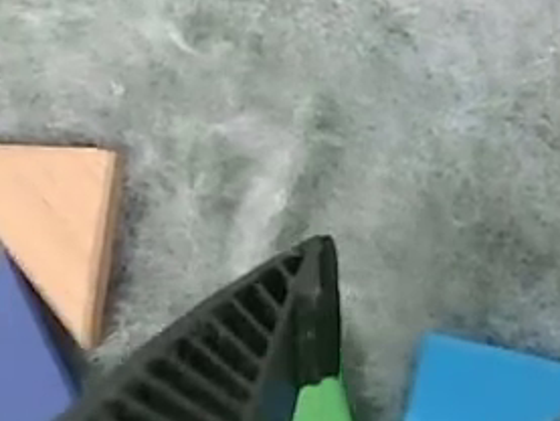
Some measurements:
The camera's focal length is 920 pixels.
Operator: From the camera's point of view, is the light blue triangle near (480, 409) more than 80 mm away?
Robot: Yes.
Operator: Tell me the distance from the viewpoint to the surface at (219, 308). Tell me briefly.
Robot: From where the picture was taken, the surface at (219, 308) is about 115 mm away.
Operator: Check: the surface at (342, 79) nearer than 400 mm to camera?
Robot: Yes.
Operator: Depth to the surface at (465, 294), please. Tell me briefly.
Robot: Relative to the camera, the surface at (465, 294) sits at a depth of 180 mm.
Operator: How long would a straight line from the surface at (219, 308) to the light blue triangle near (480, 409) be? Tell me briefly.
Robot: distance from the surface at (219, 308) to the light blue triangle near (480, 409) is roughly 74 mm
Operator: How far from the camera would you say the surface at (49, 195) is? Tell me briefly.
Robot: Relative to the camera, the surface at (49, 195) sits at a depth of 180 mm.
